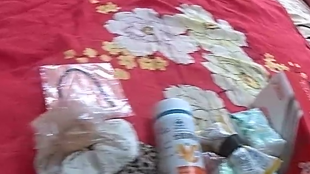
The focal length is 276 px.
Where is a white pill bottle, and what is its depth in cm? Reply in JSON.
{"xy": [179, 151], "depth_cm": 27.6}
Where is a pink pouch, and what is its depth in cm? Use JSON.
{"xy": [85, 91], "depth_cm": 32.1}
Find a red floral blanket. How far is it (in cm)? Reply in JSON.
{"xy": [33, 22], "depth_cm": 41.2}
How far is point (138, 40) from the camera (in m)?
0.443
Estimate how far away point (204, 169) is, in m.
0.279
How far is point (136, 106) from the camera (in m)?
0.347
